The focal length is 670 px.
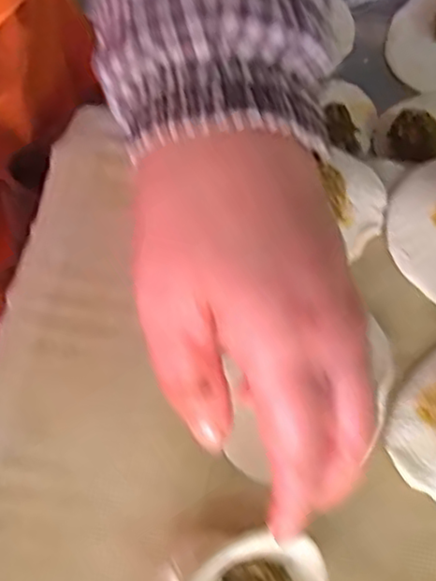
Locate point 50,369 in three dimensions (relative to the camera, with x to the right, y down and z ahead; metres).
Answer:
(-0.083, 0.040, 0.353)

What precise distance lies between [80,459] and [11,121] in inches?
10.95

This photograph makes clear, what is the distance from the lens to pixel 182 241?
0.196 metres

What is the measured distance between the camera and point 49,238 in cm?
38.1

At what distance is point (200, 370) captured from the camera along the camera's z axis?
0.208m

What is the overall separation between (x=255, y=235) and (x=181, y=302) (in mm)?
31

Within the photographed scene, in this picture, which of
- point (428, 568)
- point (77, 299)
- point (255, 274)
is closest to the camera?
point (255, 274)

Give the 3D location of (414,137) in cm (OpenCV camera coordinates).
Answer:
(12.8, -9.9, 42.3)

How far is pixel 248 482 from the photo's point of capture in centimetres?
32.3

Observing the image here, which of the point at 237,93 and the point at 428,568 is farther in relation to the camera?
the point at 428,568

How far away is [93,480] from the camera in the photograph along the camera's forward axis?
0.337m

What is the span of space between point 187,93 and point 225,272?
5.3cm

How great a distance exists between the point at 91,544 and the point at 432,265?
0.219 meters

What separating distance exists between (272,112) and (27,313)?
8.38 inches

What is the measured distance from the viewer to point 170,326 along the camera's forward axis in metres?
0.205

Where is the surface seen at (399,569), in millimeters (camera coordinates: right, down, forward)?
(83, 128, 298)

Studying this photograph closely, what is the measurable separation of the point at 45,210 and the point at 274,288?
0.232 m

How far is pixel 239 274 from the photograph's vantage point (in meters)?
0.189

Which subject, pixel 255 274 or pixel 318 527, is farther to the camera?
pixel 318 527

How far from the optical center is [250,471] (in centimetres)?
32.1

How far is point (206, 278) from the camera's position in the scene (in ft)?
0.637

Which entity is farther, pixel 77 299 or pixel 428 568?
pixel 77 299

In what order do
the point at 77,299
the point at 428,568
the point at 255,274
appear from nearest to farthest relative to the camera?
the point at 255,274, the point at 428,568, the point at 77,299
